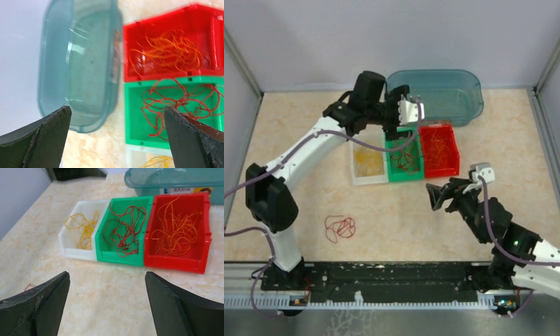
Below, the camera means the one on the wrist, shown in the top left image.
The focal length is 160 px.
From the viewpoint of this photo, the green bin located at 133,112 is 32.4 centimeters away.
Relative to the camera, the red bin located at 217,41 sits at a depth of 27.7 centimeters.
